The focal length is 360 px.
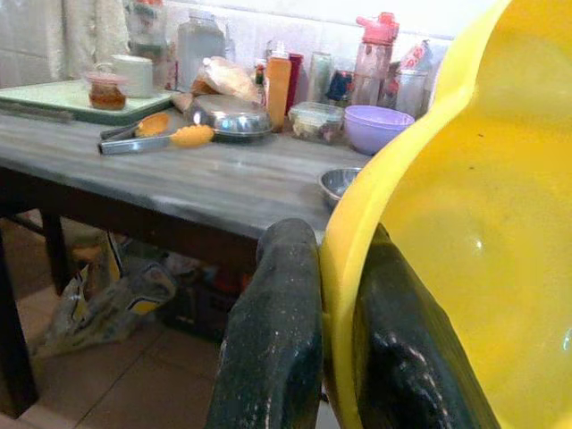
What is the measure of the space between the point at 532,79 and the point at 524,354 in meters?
0.10

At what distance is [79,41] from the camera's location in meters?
1.12

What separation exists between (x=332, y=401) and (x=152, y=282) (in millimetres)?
1075

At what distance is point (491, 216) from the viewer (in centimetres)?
13.3

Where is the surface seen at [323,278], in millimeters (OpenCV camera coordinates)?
(8, 14, 73)

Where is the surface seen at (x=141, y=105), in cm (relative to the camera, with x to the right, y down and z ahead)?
(-31.2, -22.5, 78.7)

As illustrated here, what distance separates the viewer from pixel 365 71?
31.83 inches

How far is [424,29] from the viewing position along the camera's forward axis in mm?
900

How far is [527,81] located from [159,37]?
1033 millimetres

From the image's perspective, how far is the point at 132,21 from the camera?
0.95 metres

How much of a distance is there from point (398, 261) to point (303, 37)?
103.2cm

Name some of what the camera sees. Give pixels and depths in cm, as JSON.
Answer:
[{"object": "bowl", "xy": [456, 231], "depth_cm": 13.0}]

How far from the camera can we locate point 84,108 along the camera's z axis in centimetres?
68.5

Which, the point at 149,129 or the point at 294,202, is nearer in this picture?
the point at 294,202

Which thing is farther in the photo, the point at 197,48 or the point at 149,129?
the point at 197,48

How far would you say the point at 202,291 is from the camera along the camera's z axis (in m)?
1.11

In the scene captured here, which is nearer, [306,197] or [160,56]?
[306,197]

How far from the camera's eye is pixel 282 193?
1.623 feet
